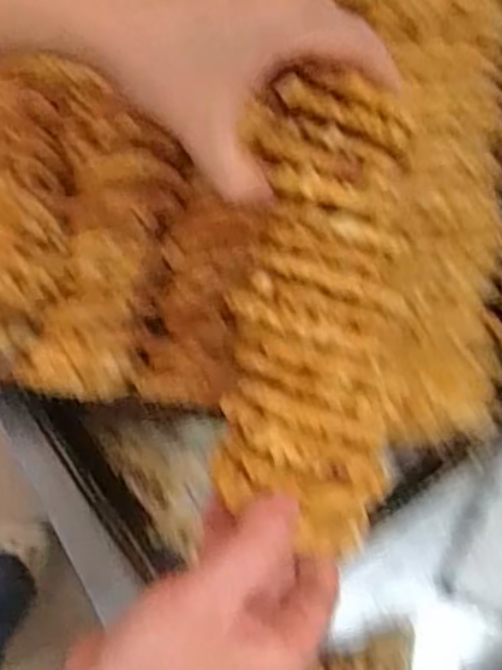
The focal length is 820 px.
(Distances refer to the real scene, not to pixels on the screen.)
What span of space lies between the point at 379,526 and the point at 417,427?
12.3 cm

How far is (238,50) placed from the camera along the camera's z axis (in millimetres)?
349

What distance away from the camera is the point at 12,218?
1.739 feet

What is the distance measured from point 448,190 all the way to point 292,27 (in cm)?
19.1

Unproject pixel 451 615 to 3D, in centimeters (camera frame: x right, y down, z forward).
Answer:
(14.2, 20.0, 58.4)

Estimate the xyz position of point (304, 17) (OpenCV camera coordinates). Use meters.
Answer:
(0.022, -0.131, 0.346)

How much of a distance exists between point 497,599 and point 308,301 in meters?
0.328

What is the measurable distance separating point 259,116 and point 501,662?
16.46 inches

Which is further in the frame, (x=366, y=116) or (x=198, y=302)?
(x=198, y=302)

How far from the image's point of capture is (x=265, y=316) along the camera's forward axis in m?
0.371

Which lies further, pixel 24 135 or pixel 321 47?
pixel 24 135

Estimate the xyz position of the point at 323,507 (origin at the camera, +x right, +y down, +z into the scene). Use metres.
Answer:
(0.030, 0.074, 0.347)

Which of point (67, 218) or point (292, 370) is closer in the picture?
point (292, 370)

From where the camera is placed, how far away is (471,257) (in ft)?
1.658

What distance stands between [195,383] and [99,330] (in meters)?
0.071

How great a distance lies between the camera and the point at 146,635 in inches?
12.26

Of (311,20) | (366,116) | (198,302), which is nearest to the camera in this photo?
(311,20)

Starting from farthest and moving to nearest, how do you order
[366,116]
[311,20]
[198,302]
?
[198,302], [366,116], [311,20]

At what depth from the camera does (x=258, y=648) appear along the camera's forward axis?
32.2cm

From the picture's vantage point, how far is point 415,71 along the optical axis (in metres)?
0.529

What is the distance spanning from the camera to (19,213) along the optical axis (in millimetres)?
532

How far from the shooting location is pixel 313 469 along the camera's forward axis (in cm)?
34.9

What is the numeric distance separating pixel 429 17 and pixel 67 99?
9.64 inches
